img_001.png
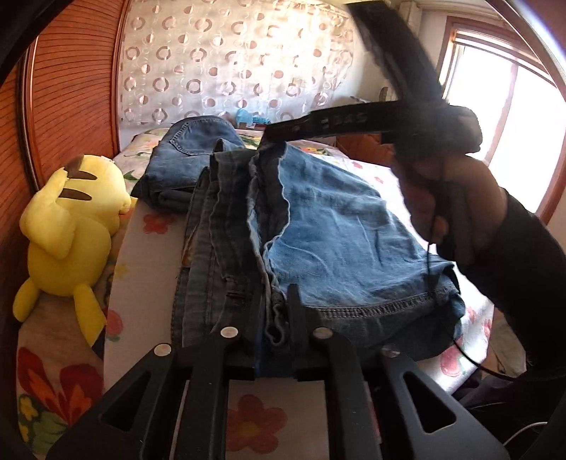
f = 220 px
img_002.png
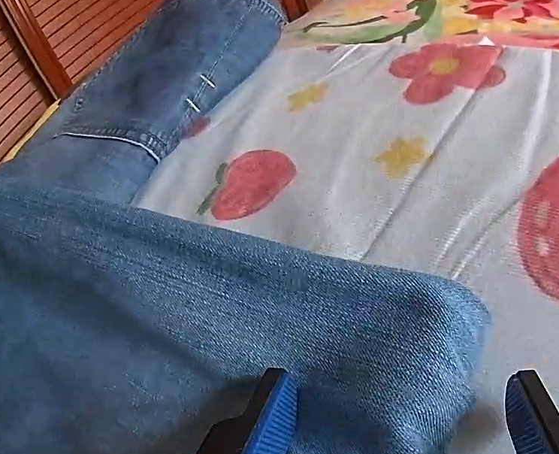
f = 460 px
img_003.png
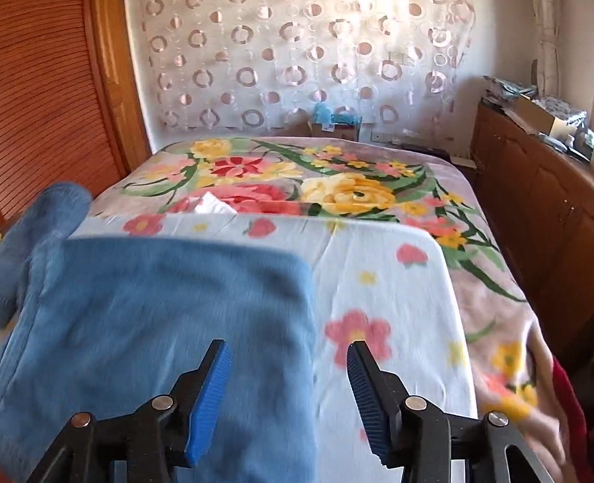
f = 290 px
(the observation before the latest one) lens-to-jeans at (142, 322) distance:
162 millimetres
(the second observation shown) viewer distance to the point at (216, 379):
143 millimetres
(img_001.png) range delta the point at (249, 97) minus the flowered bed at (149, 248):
1489 millimetres
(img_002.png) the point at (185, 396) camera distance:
143 millimetres
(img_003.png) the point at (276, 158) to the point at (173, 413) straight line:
1181 millimetres
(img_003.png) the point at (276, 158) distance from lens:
1181 millimetres
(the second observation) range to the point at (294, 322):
142 millimetres
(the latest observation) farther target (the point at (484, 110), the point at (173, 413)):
The point at (484, 110)
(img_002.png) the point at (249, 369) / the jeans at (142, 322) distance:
47 millimetres
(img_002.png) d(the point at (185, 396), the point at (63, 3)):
846 millimetres
